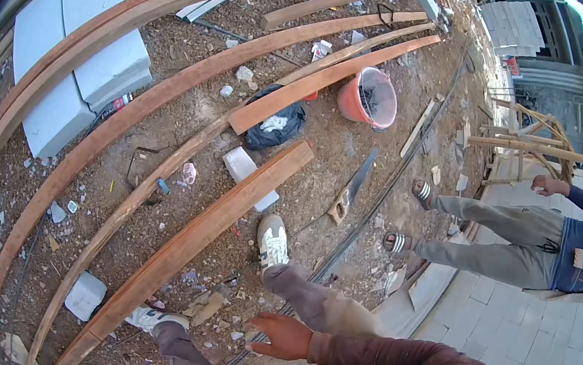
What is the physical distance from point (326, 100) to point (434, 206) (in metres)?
0.988

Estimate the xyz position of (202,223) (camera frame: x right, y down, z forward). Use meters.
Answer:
(-0.230, 0.102, 0.557)

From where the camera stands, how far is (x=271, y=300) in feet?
2.854

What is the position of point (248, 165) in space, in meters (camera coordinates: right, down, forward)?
(-0.129, -0.053, 0.681)

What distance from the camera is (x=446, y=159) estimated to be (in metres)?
1.536

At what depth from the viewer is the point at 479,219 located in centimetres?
87.9

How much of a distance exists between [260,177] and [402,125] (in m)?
0.950

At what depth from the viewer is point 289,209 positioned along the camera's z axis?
2.785ft

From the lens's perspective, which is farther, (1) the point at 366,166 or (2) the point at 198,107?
(1) the point at 366,166

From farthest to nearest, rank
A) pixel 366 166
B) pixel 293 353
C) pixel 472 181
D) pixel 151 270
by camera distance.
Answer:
pixel 472 181 > pixel 366 166 > pixel 151 270 > pixel 293 353

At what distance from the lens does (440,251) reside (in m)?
0.997

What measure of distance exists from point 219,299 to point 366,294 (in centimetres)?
89.1

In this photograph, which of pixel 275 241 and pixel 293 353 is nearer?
pixel 293 353

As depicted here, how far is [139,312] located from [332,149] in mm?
950

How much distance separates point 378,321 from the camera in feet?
3.980

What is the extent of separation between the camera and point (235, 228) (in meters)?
0.753

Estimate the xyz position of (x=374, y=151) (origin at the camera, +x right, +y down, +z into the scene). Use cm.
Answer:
(39.1, -15.5, 104.2)

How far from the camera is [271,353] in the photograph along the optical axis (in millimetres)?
322

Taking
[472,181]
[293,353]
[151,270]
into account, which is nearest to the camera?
[293,353]

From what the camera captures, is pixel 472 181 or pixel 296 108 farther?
pixel 472 181

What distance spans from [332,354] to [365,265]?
37.14 inches

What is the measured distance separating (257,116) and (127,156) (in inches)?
16.04

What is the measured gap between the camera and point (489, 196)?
2.126m
